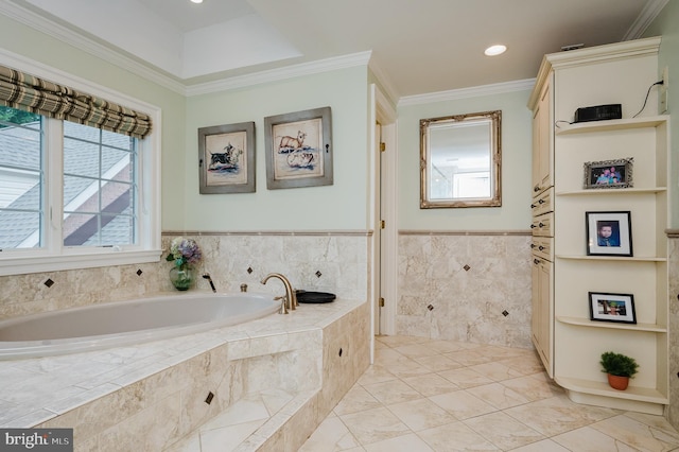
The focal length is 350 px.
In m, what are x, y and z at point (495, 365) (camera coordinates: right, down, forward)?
(1.19, 1.06, 2.65)

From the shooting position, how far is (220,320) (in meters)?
1.86

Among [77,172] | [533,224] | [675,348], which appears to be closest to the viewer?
[675,348]

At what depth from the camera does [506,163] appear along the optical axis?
3107 millimetres

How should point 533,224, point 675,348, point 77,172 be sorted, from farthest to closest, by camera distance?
point 533,224
point 77,172
point 675,348

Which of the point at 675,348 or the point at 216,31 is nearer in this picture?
the point at 675,348

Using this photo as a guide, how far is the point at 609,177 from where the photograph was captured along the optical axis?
205 centimetres

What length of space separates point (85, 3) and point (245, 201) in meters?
1.66

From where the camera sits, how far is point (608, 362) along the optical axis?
6.66 feet

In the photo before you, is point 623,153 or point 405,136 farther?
point 405,136

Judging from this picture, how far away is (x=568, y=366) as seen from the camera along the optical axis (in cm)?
216

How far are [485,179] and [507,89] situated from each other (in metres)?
0.81

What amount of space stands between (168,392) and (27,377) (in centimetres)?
46

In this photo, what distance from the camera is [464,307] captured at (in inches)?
127

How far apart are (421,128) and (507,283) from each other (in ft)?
5.38

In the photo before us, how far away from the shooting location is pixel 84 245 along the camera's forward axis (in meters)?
2.46

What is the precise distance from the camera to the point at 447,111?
3324 mm

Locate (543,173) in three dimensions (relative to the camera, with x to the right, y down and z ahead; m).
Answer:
(1.44, -0.37, 2.45)

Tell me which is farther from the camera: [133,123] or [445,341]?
[445,341]

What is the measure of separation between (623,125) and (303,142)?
6.80 ft

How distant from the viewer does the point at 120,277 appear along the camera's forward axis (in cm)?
262

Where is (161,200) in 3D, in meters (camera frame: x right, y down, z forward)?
(-1.52, -0.22, 2.99)

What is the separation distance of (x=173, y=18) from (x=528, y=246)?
3.49m
